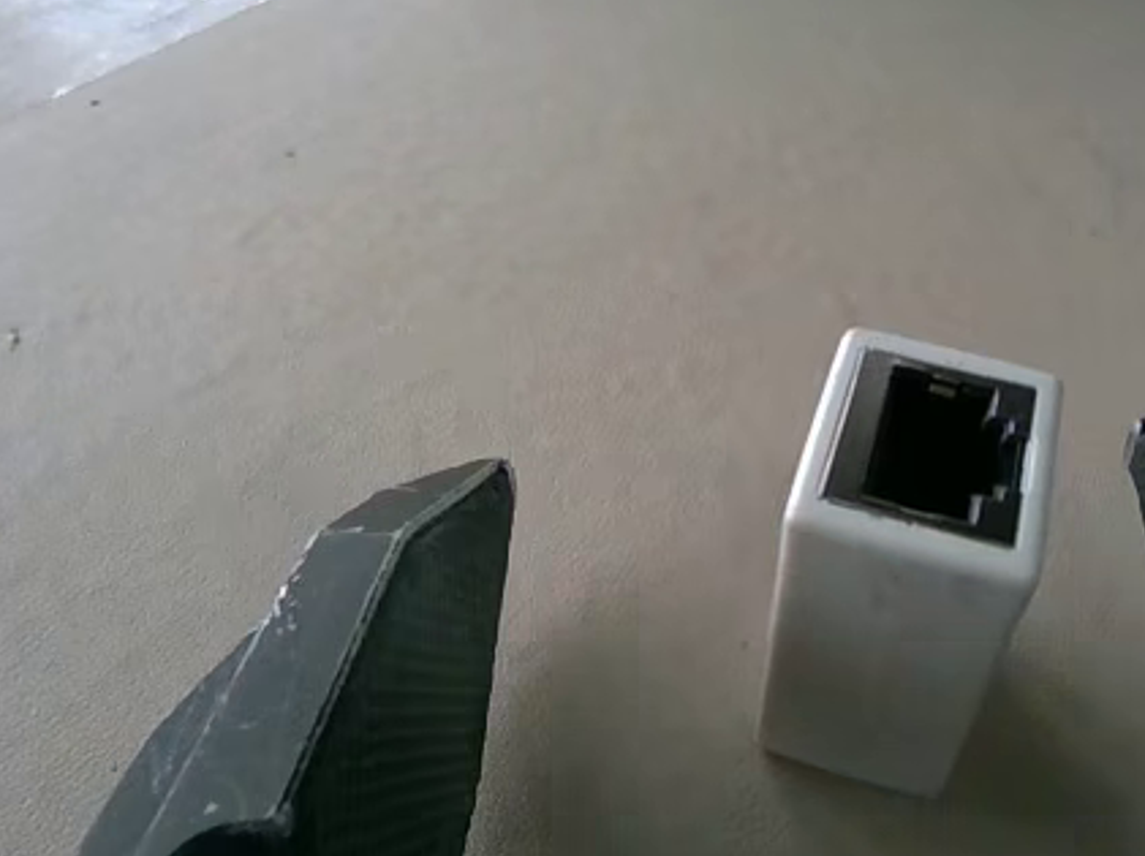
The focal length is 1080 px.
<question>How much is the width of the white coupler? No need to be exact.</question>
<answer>Somewhere near 2 cm.</answer>
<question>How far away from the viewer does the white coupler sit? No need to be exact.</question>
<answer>The white coupler sits about 8 cm away.</answer>
